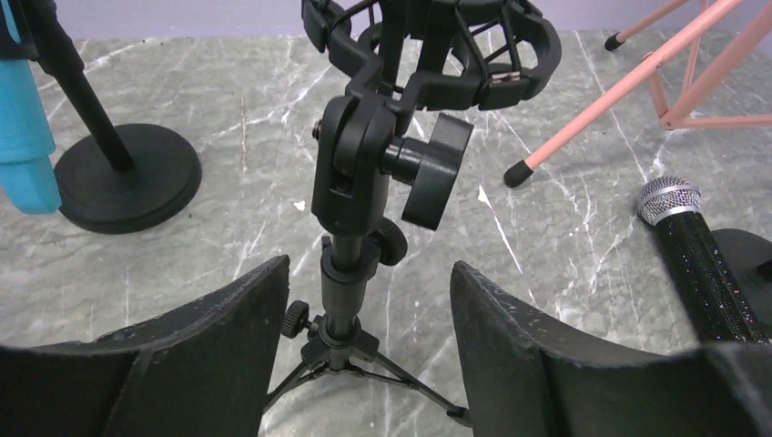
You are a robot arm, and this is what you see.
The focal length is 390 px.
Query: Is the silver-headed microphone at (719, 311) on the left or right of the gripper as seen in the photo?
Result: right
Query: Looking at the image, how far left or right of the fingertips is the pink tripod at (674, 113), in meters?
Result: right 0.320 meters
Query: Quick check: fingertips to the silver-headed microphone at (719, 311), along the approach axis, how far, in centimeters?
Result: 6.3 centimeters
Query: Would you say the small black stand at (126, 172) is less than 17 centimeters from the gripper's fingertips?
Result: nope
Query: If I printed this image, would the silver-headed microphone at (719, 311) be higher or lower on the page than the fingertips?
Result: lower
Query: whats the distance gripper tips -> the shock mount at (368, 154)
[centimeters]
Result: 6.5 centimeters
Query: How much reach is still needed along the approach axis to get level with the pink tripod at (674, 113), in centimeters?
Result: 28.2 centimeters
